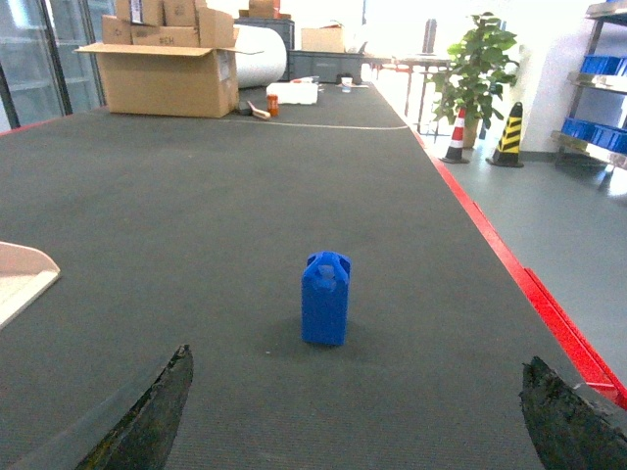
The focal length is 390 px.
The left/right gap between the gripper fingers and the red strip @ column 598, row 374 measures 21.4 cm right.
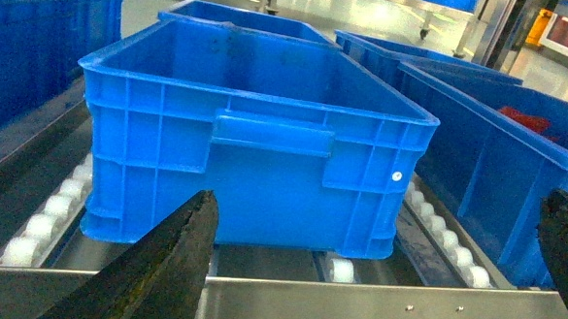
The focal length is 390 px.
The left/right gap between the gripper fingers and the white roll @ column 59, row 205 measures 28.3 cm left.
